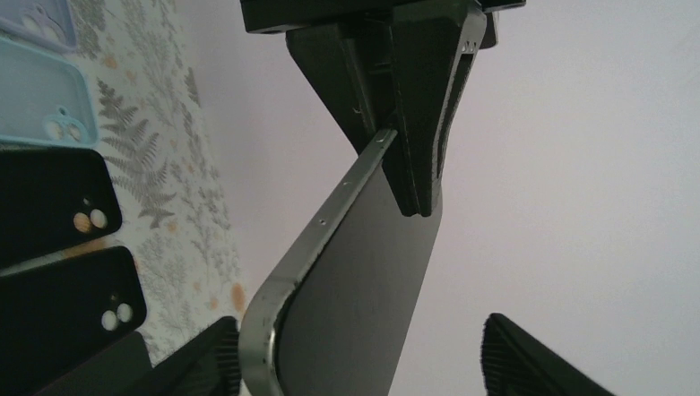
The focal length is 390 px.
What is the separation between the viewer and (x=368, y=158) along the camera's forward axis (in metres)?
0.12

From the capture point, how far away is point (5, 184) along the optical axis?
0.26 metres

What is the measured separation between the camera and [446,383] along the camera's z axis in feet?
1.84

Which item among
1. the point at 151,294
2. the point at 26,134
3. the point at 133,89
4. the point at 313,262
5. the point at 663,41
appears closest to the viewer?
the point at 313,262

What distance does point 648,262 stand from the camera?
502mm

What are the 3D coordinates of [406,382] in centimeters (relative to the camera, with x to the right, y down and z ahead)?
(8.5, 27.6, 56.9)

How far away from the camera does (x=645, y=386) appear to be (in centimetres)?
52.0

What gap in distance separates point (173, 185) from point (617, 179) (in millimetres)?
565

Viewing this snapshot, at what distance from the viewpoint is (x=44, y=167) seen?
0.954ft

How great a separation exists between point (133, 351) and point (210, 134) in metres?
0.33

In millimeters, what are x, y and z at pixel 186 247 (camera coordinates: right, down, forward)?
(-193, 59, 459)

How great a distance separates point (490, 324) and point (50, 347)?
30.8 centimetres

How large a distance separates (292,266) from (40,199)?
296 mm

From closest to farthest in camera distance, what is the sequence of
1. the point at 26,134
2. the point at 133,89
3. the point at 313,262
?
the point at 313,262 < the point at 26,134 < the point at 133,89

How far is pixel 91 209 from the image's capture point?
1.095 ft

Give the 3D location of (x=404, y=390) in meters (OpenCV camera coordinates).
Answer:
(0.082, 0.289, 0.571)

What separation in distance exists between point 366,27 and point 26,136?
0.952 ft

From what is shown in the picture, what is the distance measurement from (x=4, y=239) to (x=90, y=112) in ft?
0.48

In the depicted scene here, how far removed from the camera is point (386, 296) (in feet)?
0.42

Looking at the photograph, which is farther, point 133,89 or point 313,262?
point 133,89

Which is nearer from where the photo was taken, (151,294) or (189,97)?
(151,294)

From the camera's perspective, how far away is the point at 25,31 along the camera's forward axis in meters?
0.31

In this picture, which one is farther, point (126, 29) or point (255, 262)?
point (255, 262)
